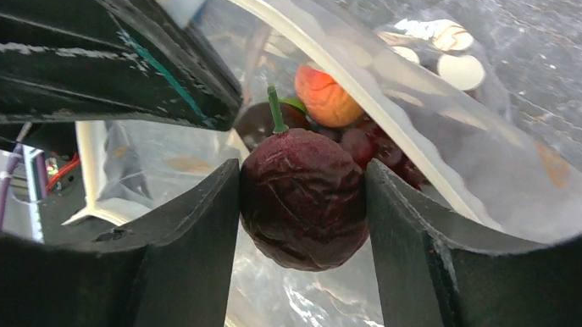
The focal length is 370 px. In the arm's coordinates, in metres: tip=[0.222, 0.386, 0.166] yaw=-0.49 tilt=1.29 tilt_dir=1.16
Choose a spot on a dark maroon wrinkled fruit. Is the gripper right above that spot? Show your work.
Dark maroon wrinkled fruit: pixel (304, 196)
Where the gripper would land: (303, 166)
Gap right in the picture ~ 0.005 m
Gap up in the picture ~ -0.016 m
Picture right, in the arm's axes = (cos(yaw), sin(yaw)) = (cos(-0.49), sin(-0.49)) = (0.882, -0.471)
Picture up, in the arm's axes = (-sin(yaw), cos(yaw)) = (0.471, 0.882)
Move = gap right * picture right + gap up * picture up = 0.005 * (0.882, -0.471) + (-0.016) * (0.471, 0.882) = (-0.003, -0.016) m
Goal = tip + move = (0.222, 0.386) + (-0.003, -0.016) = (0.219, 0.370) m
Distance to move = sqrt((-0.003)**2 + (-0.016)**2) = 0.016 m
Lined up (within 0.02 m)? 0.016 < 0.02, so yes
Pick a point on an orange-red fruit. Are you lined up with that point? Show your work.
Orange-red fruit: pixel (323, 96)
Where the gripper would land: (303, 166)
Gap right in the picture ~ -0.014 m (as if seen from straight overhead; perspective puts the point's pixel right of the landing spot)
Gap up in the picture ~ 0.082 m
Picture right, in the arm's axes = (cos(yaw), sin(yaw)) = (cos(-0.49), sin(-0.49)) = (0.882, -0.471)
Picture up, in the arm's axes = (-sin(yaw), cos(yaw)) = (0.471, 0.882)
Move = gap right * picture right + gap up * picture up = -0.014 * (0.882, -0.471) + 0.082 * (0.471, 0.882) = (0.026, 0.079) m
Goal = tip + move = (0.222, 0.386) + (0.026, 0.079) = (0.248, 0.465) m
Distance to move = sqrt(0.026**2 + 0.079**2) = 0.083 m
Lined up (within 0.02 m)? 0.083 >= 0.02, so no
